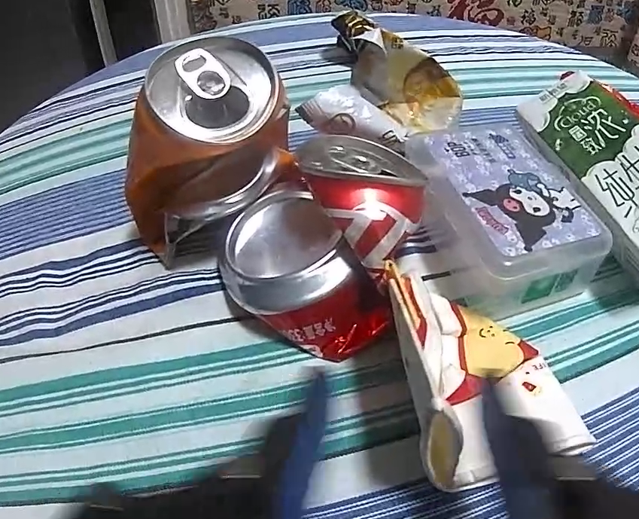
Which one is farther, camera-wise: the spot at <557, 102> or the spot at <613, 456>?
spot at <557, 102>
Going by depth from the camera, is the spot at <271, 347> the nearer one relative to the spot at <484, 21>? True or false?
True.
The spot at <369, 111> is how far from the camera, in centimeters? Leave out the unit.
21.0
Tell me the depth offset from the spot at <568, 436> to the spot at <523, 92>. Use centimeters. Leave out the unit.
17.3
How far is the spot at <369, 111> to the spot at <484, 21>, in centimeters? Leave out the unit.
73.2
